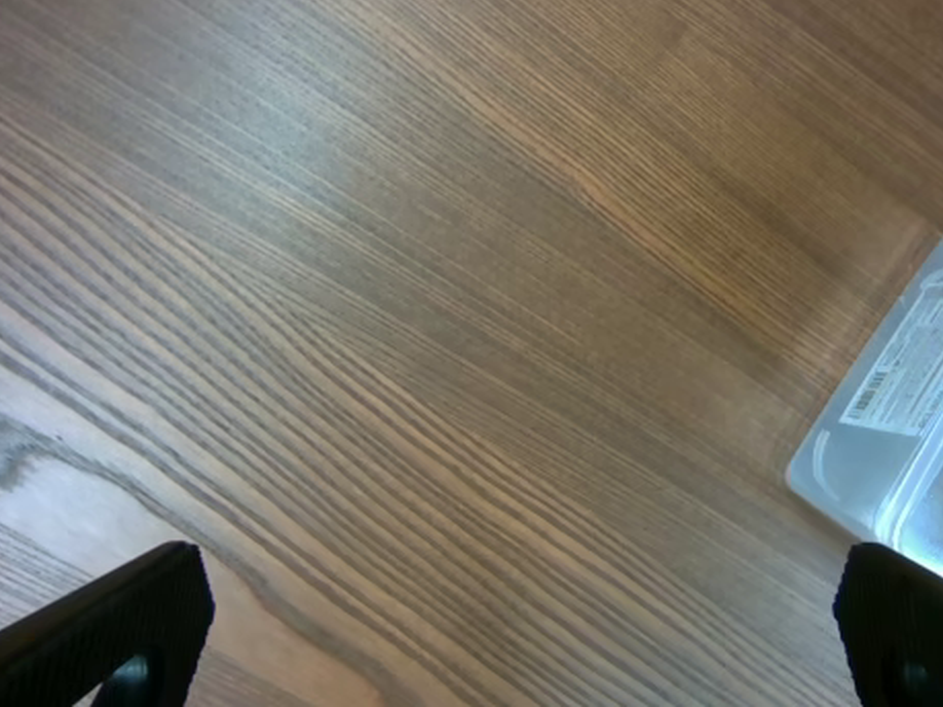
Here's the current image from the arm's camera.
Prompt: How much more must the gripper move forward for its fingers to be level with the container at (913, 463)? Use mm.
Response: The container at (913, 463) is 123 mm ahead.

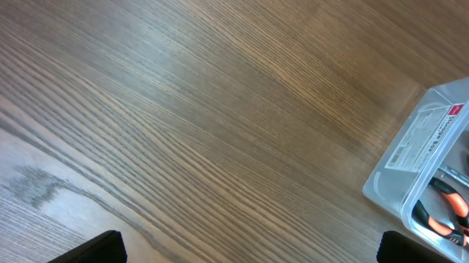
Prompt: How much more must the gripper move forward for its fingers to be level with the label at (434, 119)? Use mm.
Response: The label at (434, 119) is 188 mm ahead.

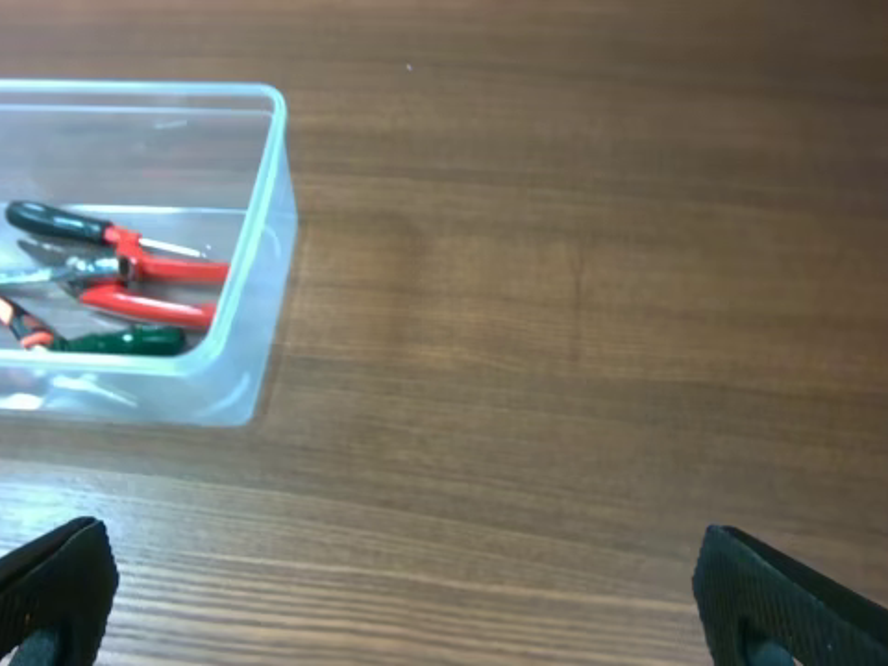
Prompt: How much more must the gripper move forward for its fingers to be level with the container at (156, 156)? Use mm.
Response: The container at (156, 156) is 331 mm ahead.

